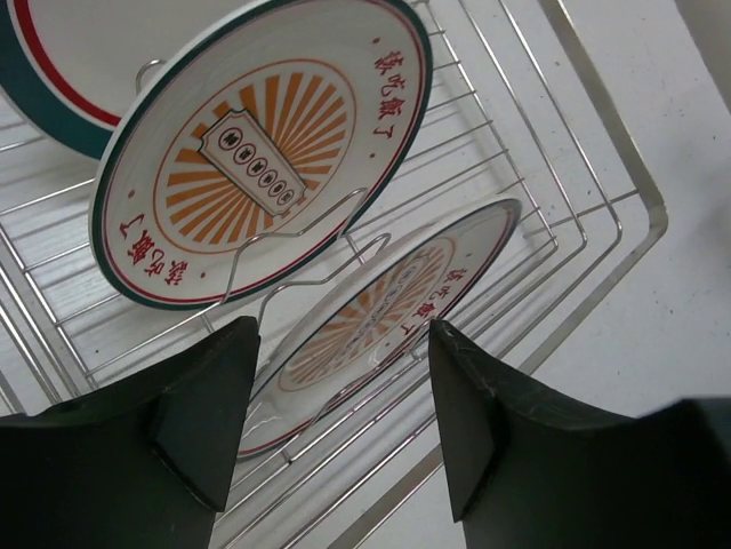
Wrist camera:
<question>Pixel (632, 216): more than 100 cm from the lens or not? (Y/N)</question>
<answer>N</answer>
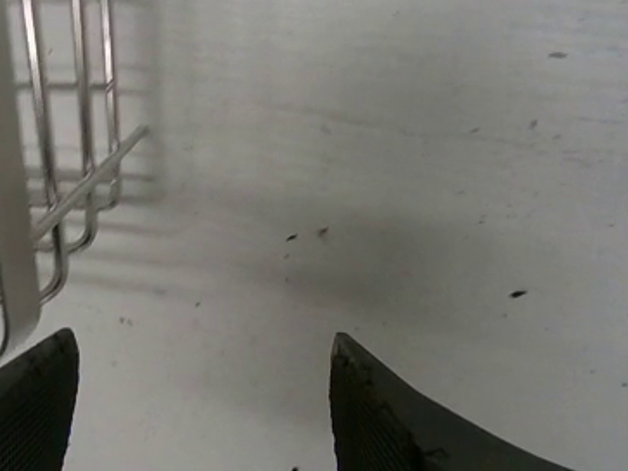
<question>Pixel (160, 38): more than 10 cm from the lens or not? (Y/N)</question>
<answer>Y</answer>
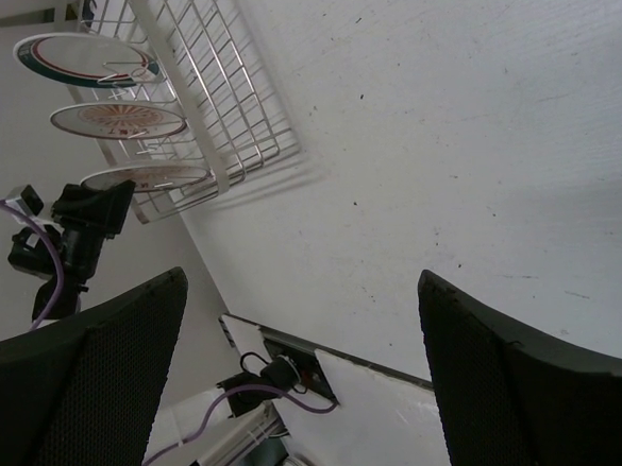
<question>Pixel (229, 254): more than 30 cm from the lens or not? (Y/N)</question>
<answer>Y</answer>
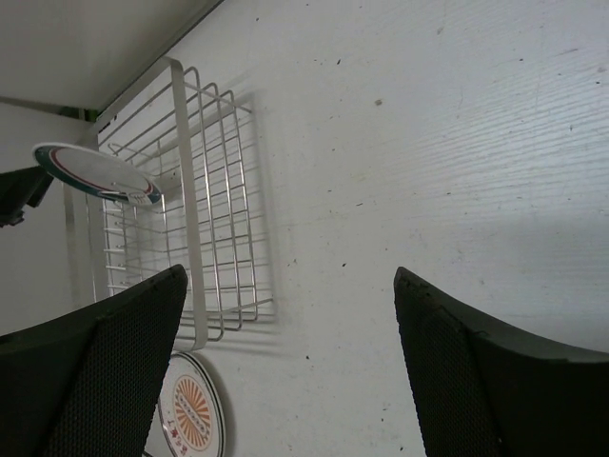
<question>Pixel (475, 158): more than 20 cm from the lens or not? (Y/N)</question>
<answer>Y</answer>
